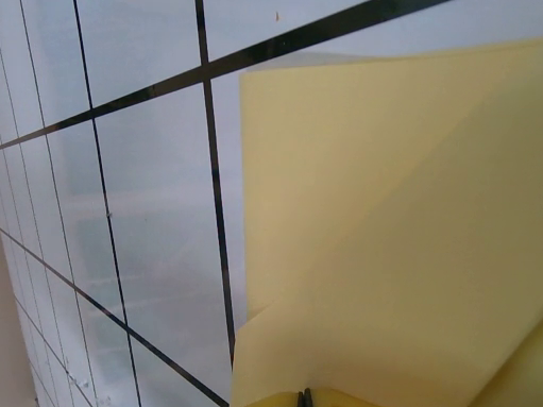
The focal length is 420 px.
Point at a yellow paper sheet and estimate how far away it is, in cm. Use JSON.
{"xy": [407, 316], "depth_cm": 7.3}
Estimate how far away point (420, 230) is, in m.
0.068
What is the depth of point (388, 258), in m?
0.074
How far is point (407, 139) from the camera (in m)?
0.066
